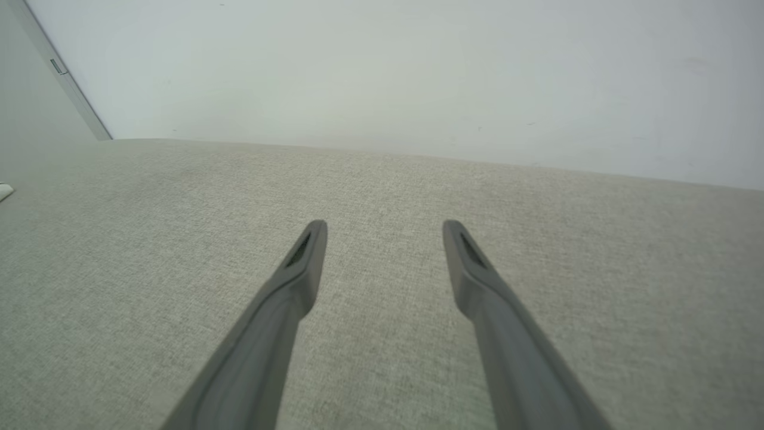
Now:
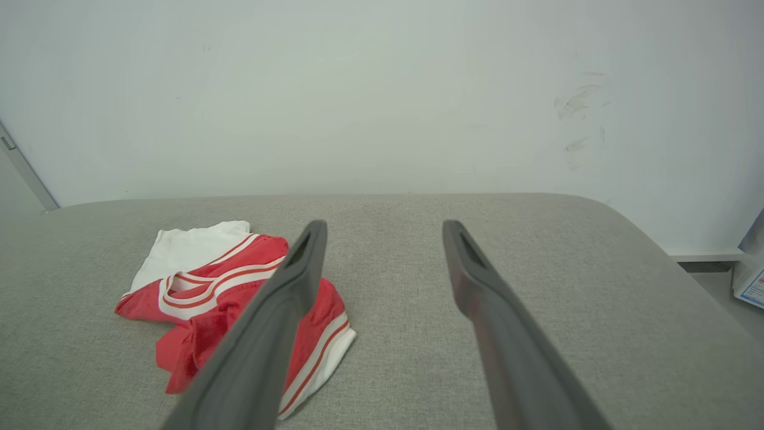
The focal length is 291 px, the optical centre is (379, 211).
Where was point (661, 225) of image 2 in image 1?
out of view
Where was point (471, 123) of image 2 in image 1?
[680, 55]
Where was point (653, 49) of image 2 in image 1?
out of view
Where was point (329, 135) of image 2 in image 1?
[423, 64]
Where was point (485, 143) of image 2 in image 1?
[694, 96]
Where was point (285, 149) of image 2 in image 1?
[356, 84]
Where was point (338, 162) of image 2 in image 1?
[431, 108]
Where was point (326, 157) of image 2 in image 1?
[413, 100]
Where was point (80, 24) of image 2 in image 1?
out of view
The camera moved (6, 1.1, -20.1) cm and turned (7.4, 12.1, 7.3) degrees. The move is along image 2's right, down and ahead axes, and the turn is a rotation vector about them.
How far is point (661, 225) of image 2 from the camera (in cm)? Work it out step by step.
Same point in image 1: out of view, so can't triangulate
Depth ≈ 68.0 cm
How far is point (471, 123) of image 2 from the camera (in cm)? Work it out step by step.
Same point in image 1: (680, 55)
Lens distortion: too large to triangulate
Depth ≈ 60.1 cm
